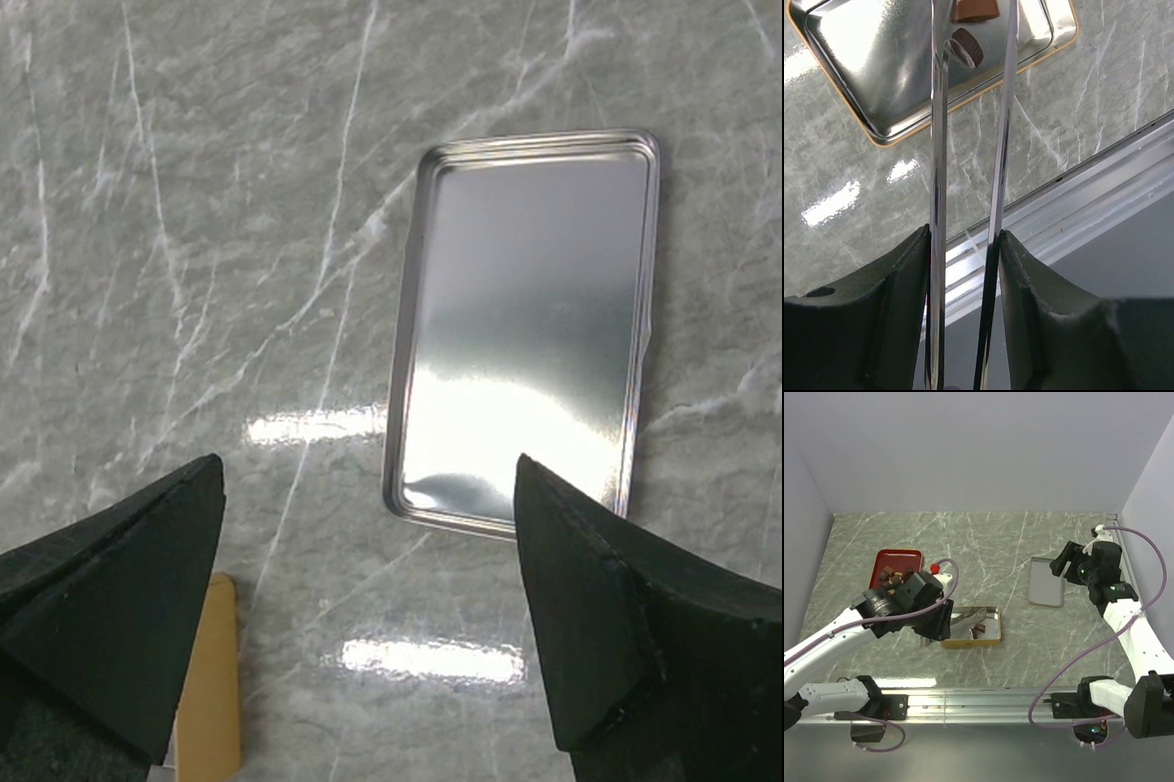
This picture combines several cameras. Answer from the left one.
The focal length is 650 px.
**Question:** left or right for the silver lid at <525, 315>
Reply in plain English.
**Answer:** The side of the gripper that the silver lid at <525, 315> is on is the right.

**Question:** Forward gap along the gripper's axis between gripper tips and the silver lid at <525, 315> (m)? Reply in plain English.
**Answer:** Moving straight along its axis, the tool tip reaches the level of the silver lid at <525, 315> after 0.153 m.

